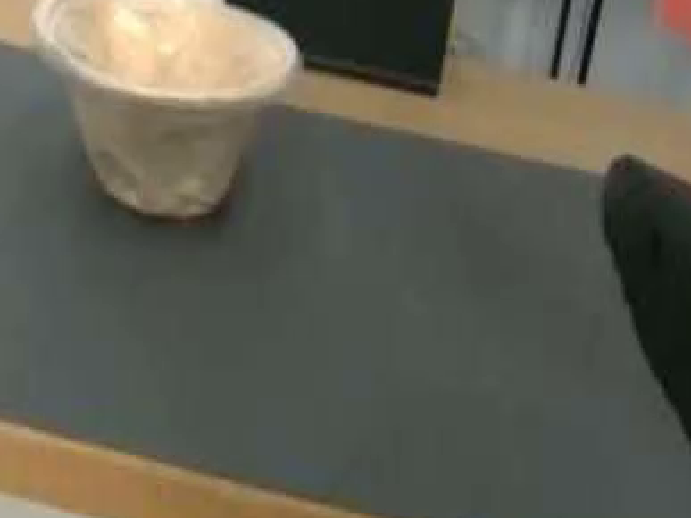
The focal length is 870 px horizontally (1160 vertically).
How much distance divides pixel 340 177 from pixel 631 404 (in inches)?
8.63

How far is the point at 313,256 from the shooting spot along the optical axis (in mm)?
479

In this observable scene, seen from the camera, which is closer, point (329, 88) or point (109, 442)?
point (109, 442)

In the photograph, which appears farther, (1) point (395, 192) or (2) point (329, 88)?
(2) point (329, 88)

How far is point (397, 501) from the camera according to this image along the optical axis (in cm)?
33.7

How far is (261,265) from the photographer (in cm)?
45.9

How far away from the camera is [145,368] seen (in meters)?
0.362

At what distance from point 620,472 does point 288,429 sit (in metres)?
0.140

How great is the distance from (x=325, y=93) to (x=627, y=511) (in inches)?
16.68

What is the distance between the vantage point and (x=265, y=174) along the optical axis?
557 millimetres

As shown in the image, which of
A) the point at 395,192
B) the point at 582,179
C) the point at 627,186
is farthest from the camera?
the point at 582,179

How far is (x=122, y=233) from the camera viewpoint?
0.449 meters

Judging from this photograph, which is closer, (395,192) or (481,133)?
(395,192)

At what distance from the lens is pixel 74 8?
514 millimetres

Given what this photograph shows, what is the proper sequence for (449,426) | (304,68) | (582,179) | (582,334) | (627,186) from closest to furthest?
(627,186), (449,426), (582,334), (582,179), (304,68)

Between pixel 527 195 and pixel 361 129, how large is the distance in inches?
4.91

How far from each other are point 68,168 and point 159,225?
7.6 centimetres

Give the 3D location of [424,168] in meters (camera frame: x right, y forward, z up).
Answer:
(0.052, 0.622, 0.048)

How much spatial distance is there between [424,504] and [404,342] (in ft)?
0.322

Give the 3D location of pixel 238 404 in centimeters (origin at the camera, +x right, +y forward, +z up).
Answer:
(-4.5, 36.0, -4.5)

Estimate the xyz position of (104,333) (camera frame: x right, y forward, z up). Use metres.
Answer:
(-0.107, 0.375, -0.025)

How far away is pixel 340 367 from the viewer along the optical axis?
399 millimetres

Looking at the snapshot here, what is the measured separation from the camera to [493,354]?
0.439m
